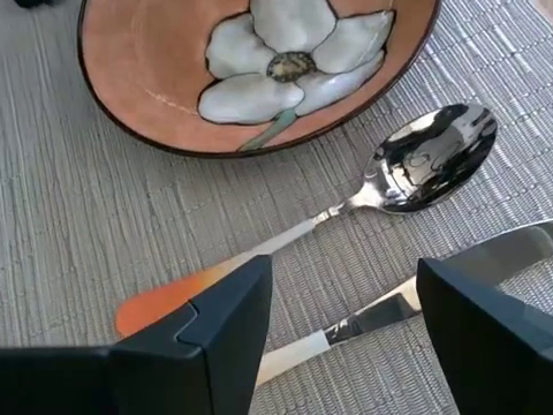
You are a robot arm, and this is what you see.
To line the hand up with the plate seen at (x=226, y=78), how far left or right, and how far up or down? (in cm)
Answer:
left by 6.2, up by 5.0
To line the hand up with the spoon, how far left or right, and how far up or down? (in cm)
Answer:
right by 4.6, up by 1.3
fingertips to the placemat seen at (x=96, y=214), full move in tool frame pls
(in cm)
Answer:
left by 13.5, down by 2.3, forward by 10.4
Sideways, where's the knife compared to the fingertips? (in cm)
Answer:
right by 7.8
